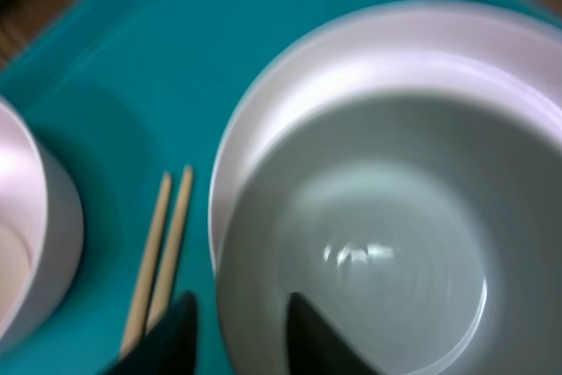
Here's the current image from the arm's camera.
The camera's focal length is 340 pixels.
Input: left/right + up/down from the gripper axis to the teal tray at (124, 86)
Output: 63 mm left, 45 mm up
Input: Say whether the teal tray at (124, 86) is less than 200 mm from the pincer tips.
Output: Yes
